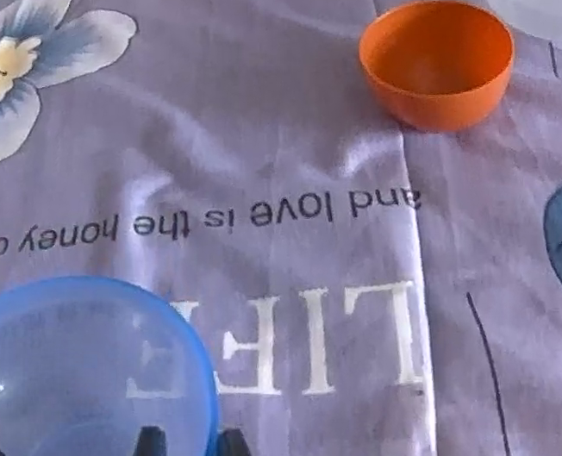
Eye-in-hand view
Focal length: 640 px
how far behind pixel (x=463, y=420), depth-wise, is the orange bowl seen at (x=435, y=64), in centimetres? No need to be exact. The orange bowl seen at (x=435, y=64) is 9 cm farther back.
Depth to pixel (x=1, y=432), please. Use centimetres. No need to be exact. Estimated at 16 cm.
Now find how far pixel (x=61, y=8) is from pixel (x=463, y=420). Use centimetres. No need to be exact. Approximately 36 cm.
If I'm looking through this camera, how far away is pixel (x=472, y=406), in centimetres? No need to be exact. The depth is 20 cm.
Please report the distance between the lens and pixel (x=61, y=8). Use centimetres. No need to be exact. Roughly 40 cm.
